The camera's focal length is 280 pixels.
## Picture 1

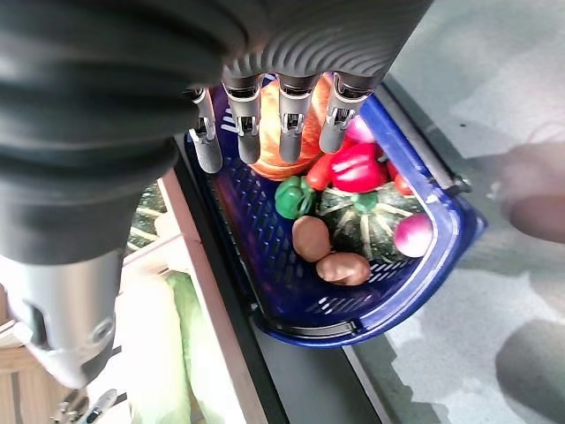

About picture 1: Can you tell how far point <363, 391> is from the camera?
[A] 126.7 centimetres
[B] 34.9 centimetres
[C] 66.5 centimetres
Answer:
C
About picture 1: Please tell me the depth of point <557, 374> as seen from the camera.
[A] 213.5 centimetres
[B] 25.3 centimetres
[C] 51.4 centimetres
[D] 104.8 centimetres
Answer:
C
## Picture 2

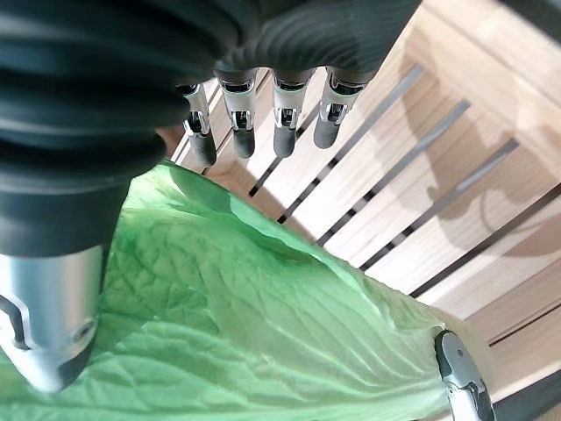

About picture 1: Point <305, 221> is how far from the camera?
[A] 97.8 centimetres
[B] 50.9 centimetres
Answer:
B
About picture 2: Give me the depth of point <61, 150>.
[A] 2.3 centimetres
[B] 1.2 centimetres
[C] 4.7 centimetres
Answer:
C
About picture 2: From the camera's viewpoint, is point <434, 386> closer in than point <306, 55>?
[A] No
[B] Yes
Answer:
A
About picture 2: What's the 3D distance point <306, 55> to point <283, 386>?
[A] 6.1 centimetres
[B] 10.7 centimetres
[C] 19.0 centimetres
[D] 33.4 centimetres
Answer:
B
